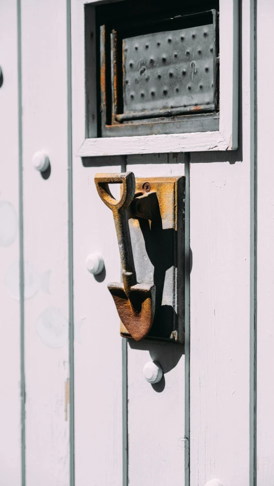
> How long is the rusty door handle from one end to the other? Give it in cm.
The length of the rusty door handle is about 16.5 cm.
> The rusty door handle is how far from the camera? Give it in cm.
The z-distance from the camera to the rusty door handle is 85.4 cm.
